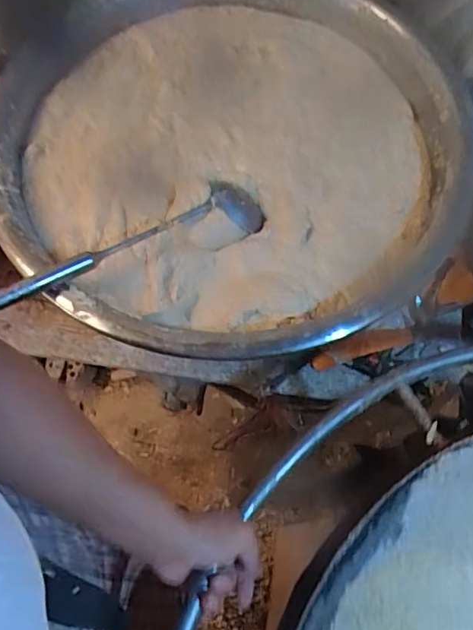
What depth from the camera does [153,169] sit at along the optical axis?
2.401 feet

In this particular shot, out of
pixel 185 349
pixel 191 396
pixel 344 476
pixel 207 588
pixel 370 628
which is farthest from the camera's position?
pixel 344 476

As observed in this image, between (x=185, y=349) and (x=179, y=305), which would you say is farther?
(x=179, y=305)

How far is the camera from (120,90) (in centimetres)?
81.5

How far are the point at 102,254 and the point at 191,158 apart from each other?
219 millimetres

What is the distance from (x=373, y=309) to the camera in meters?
0.580

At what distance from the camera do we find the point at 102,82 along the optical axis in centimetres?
81.5

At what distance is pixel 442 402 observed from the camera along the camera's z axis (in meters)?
0.707

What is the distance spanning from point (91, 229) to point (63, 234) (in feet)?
0.109

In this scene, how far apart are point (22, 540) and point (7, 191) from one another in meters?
0.514

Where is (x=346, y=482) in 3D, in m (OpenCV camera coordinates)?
(0.247, 0.378, 1.192)

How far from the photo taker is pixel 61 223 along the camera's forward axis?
0.686m

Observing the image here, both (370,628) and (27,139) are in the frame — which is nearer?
(370,628)

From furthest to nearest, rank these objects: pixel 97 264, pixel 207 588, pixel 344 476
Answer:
pixel 344 476 → pixel 97 264 → pixel 207 588

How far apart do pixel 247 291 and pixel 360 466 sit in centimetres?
67.5

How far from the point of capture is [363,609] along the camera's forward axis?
42.9cm

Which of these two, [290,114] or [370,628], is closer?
[370,628]

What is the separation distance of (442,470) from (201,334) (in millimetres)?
274

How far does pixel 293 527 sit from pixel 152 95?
37.75 inches

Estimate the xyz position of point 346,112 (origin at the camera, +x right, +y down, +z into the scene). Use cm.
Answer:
(15.5, -28.3, 77.6)

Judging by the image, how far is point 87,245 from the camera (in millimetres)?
664

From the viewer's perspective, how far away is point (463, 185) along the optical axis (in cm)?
66.4

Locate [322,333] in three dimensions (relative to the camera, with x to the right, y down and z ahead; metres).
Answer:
(0.091, 0.020, 0.570)
